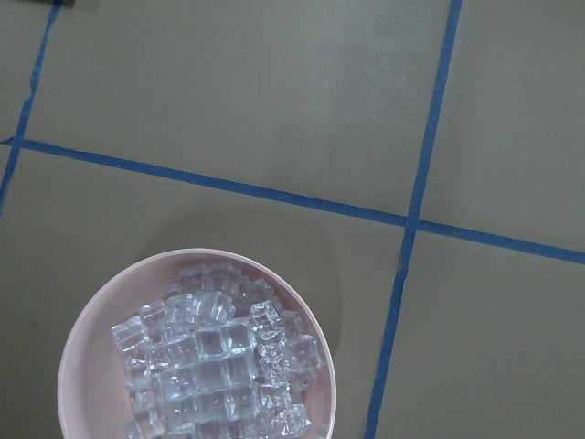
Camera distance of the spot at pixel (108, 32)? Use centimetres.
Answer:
43.7 centimetres from the camera.
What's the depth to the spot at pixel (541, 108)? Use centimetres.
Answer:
The camera is 39.0 centimetres from the spot at pixel (541, 108).
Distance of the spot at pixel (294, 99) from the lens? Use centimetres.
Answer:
41.2 centimetres from the camera.
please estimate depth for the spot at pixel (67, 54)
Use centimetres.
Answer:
Its depth is about 43.8 centimetres.
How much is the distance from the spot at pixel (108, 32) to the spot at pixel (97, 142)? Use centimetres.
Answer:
It's about 11.6 centimetres.
